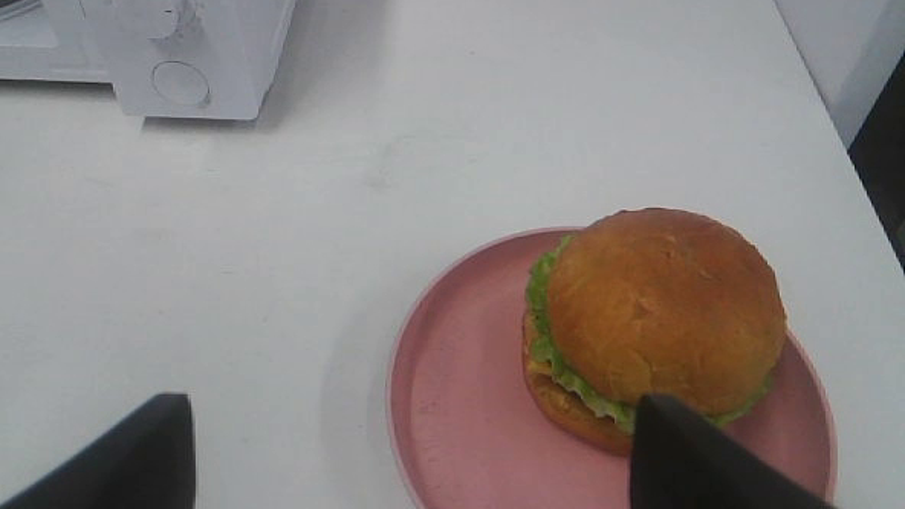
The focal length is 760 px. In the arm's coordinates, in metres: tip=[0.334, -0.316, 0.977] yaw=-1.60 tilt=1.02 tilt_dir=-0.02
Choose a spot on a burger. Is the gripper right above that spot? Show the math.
Burger: pixel (655, 323)
Spot straight below the gripper: below the picture
Gap right in the picture ≈ 0.103 m
Gap up in the picture ≈ 0.120 m
Picture right, in the arm's axes = (cos(yaw), sin(yaw)) = (cos(-1.60), sin(-1.60)) = (-0.029, -1.000)
Picture up, in the arm's axes = (-sin(yaw), cos(yaw)) = (1.000, -0.029)
Move = gap right × picture right + gap up × picture up = 0.103 × (-0.029, -1.000) + 0.120 × (1.000, -0.029) = (0.117, -0.106) m
Goal = tip + move = (0.334, -0.316) + (0.117, -0.106) = (0.451, -0.422) m
Length of the move = √(0.117² + (-0.106)²) = 0.158 m
Lined up (within 0.02 m)? 0.158 ≥ 0.02, so no
